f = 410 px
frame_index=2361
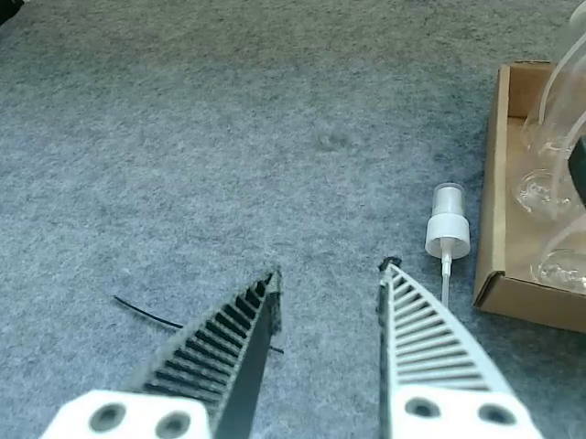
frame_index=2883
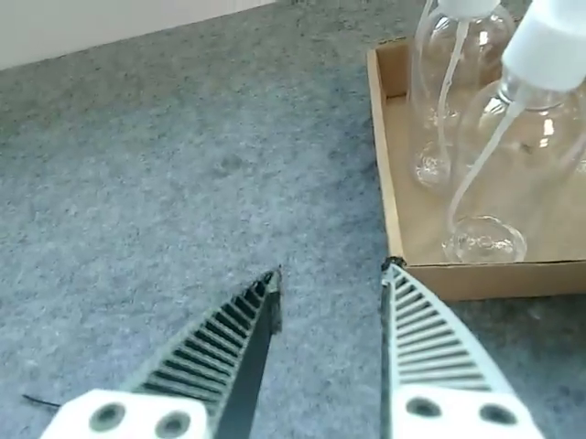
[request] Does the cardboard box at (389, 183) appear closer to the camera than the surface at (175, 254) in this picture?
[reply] yes
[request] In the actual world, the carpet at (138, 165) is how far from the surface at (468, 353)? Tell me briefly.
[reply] About 274 millimetres apart.
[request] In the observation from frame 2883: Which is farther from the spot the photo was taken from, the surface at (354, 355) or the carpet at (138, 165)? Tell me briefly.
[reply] The carpet at (138, 165).
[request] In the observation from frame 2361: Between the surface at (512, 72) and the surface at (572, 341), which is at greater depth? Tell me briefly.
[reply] Probably the surface at (512, 72).
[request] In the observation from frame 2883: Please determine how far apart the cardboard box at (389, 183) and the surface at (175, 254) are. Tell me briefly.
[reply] Close to 137 millimetres.
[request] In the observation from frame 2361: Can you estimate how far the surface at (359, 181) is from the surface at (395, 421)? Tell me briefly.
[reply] They're about 213 millimetres apart.
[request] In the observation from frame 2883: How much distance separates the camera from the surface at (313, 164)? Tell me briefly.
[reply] Roughly 268 millimetres.
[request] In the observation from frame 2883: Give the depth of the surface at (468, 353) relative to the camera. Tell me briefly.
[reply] I'd say 90 millimetres.
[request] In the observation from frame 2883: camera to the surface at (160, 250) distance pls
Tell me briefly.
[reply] Estimated at 257 millimetres.
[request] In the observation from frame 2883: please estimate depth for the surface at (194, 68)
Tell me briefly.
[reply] Its depth is about 359 millimetres.
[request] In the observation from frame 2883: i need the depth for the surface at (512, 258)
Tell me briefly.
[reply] Maybe 202 millimetres.
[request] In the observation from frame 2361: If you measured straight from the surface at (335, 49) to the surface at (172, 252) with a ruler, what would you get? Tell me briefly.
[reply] I get 226 millimetres.
